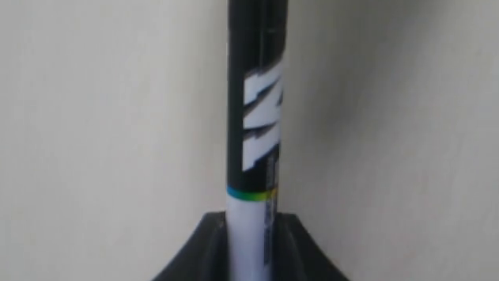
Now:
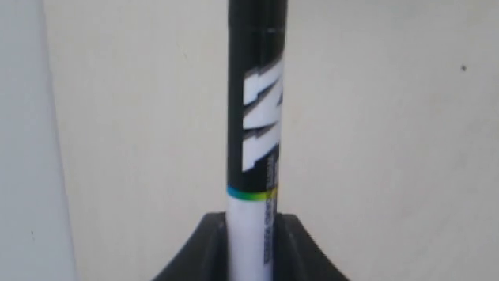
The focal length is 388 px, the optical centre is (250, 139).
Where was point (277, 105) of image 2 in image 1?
moved
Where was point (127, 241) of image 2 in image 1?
out of view
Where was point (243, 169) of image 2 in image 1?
moved
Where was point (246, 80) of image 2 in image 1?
moved
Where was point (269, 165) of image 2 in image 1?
moved
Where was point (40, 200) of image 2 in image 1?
out of view
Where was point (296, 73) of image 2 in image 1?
hidden
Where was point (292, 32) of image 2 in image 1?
hidden
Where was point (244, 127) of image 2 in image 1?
moved
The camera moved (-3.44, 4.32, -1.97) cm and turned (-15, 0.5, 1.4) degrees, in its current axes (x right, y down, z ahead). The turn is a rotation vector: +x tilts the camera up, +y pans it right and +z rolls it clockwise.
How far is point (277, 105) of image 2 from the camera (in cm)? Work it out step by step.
In image 1: it moved, so can't triangulate
Estimated depth ≈ 9.2 cm
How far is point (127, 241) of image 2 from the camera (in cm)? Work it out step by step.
In image 1: out of view, so can't triangulate
Estimated depth ≈ 31.9 cm
